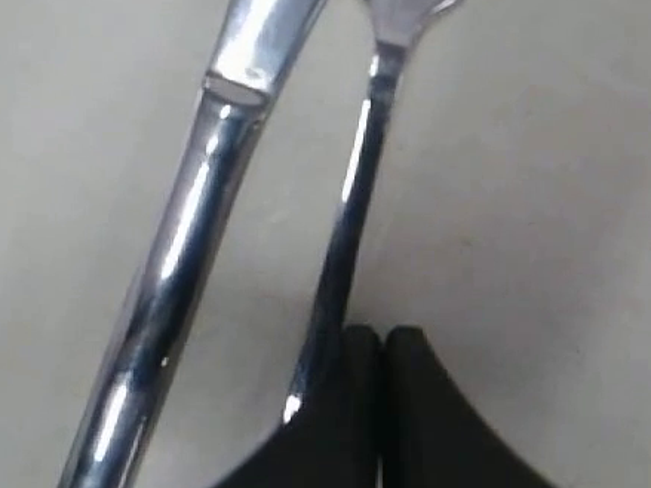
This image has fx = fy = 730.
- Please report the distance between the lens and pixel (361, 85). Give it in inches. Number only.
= 4.7
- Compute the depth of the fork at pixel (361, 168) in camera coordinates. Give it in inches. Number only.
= 4.8
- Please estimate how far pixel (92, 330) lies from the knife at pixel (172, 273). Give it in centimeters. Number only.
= 1.7
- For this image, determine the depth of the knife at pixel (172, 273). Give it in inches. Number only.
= 5.0
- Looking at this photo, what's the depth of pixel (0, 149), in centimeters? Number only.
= 12.4
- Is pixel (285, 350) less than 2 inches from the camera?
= No
